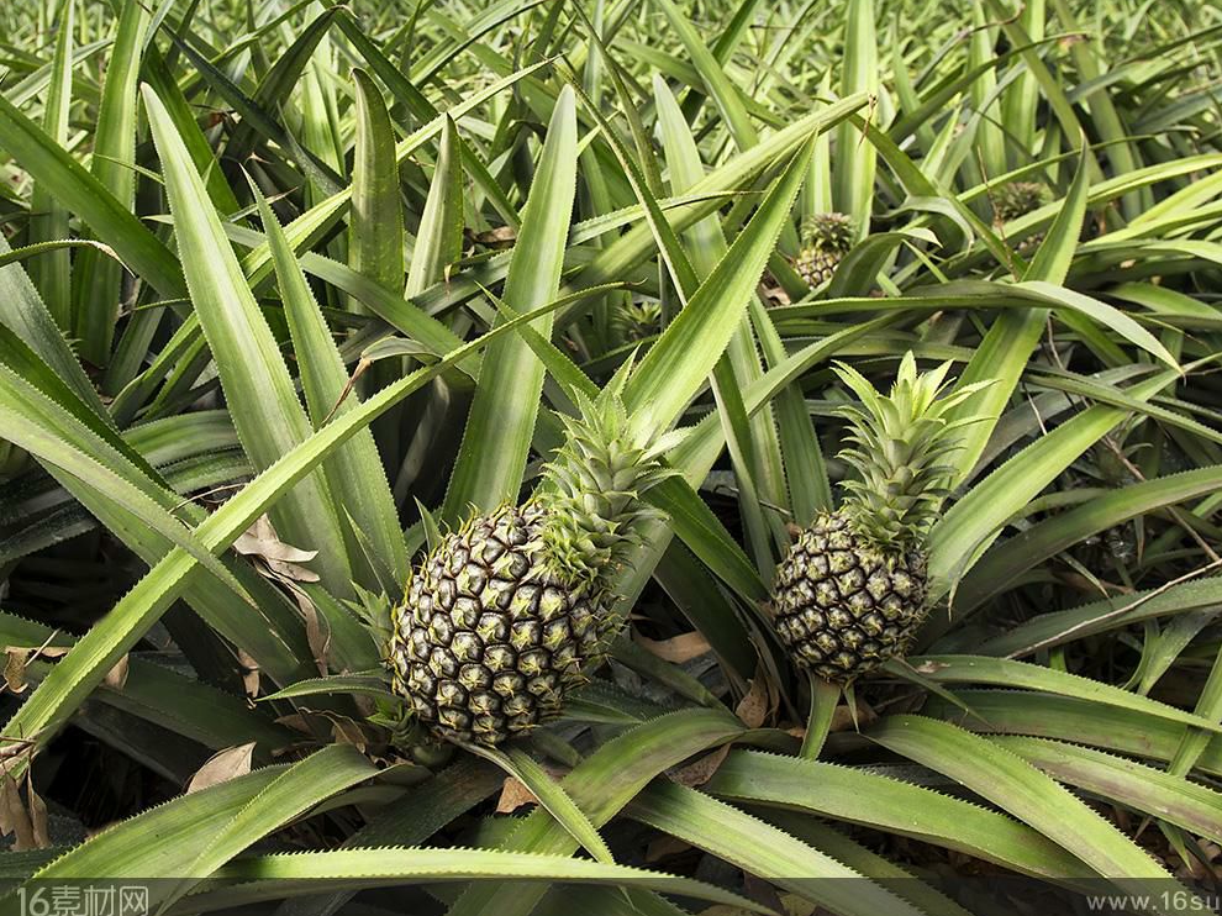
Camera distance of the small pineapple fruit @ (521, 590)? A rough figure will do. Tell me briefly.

82cm or so.

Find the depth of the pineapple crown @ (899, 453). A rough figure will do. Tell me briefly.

The depth is 91cm.

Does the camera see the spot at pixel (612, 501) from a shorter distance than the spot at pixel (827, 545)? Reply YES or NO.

YES

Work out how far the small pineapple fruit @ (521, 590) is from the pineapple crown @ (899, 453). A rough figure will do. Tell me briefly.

~26cm

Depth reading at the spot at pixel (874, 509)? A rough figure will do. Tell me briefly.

It's about 93cm away.

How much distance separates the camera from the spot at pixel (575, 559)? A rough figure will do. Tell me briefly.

The depth is 82cm.

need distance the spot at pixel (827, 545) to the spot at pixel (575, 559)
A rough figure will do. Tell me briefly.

About 21cm.

